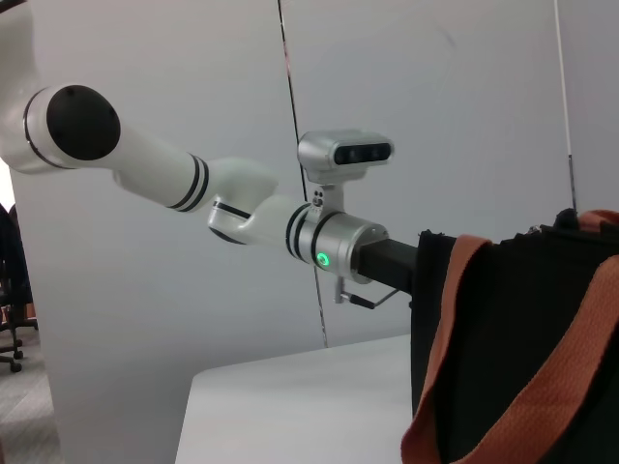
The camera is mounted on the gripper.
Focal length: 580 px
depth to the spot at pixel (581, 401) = 25.1 centimetres
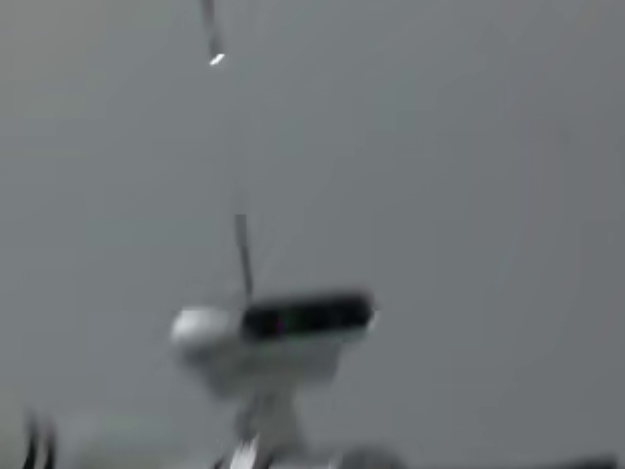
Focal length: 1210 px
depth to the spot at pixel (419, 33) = 88.5 centimetres
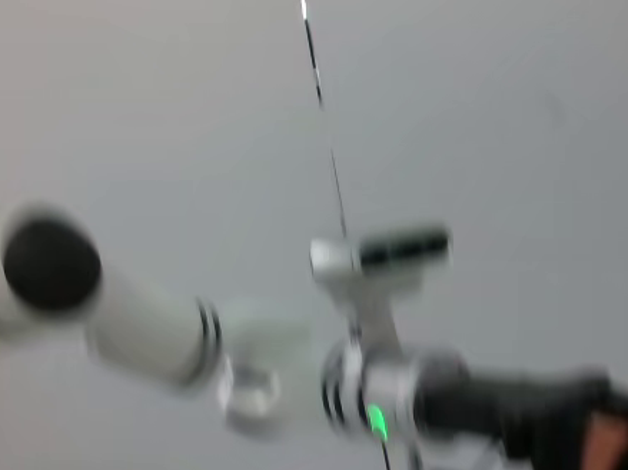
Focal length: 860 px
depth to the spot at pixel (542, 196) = 88.3 centimetres
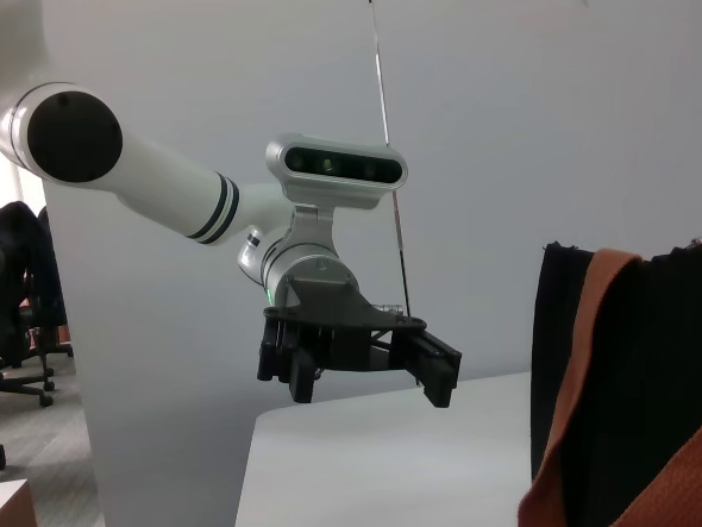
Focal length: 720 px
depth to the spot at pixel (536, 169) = 85.2 centimetres
